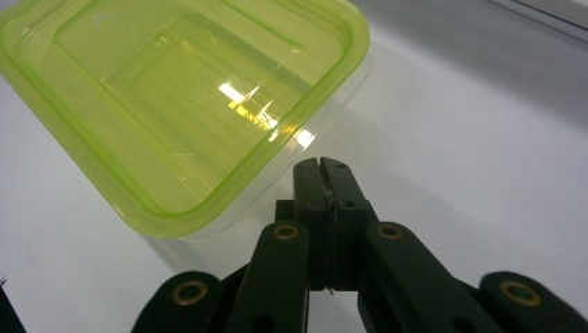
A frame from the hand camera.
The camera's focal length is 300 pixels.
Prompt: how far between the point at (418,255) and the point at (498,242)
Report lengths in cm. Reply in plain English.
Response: Close to 8.7 centimeters.

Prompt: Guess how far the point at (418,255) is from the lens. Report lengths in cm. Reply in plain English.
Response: Roughly 6.3 centimeters from the viewpoint.

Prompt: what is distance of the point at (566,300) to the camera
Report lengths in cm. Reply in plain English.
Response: About 11.4 centimeters from the camera.

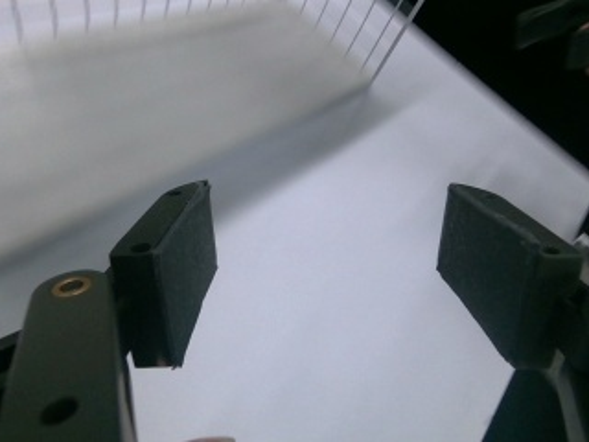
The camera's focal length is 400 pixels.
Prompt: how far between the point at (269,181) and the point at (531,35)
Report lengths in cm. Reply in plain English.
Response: Close to 22.6 centimeters.

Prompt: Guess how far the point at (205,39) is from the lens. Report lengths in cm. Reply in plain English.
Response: Roughly 36.8 centimeters from the viewpoint.

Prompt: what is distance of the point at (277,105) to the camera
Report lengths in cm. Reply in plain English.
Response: About 35.6 centimeters from the camera.

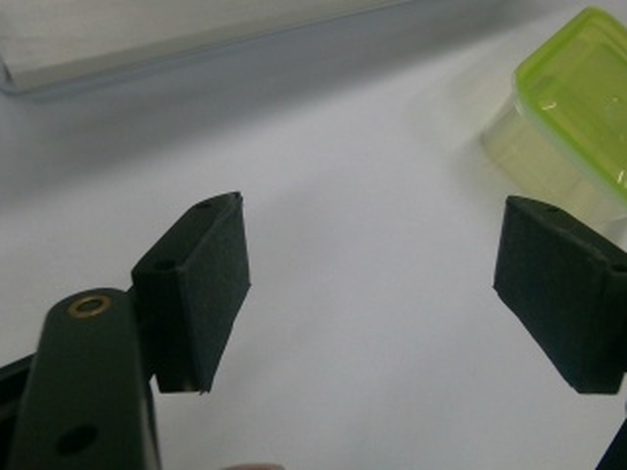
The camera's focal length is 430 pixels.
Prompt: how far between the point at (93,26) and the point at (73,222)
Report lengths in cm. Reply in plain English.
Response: Close to 9.3 centimeters.

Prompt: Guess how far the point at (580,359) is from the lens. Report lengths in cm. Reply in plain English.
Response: Roughly 7.7 centimeters from the viewpoint.

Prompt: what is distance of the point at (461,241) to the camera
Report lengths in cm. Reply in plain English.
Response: About 22.1 centimeters from the camera.

